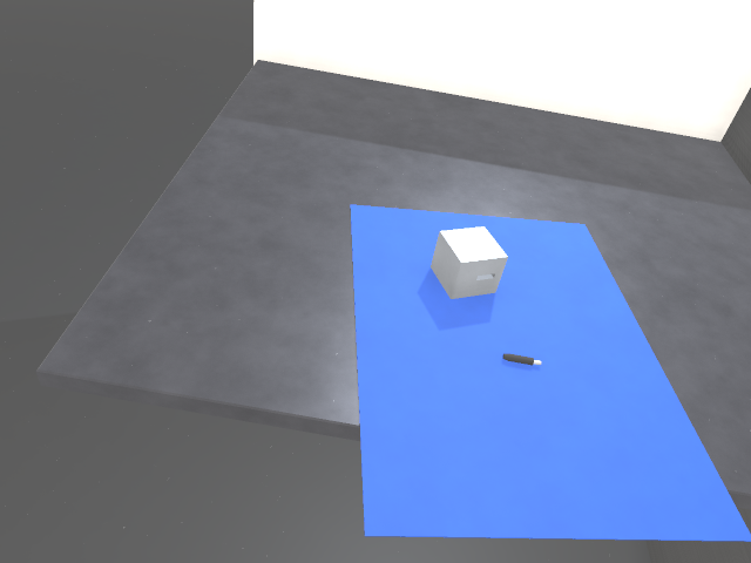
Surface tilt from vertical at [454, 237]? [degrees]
90

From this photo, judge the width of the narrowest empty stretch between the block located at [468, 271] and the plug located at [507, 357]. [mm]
118

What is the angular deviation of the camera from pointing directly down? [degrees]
50

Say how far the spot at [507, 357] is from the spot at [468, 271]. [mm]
133

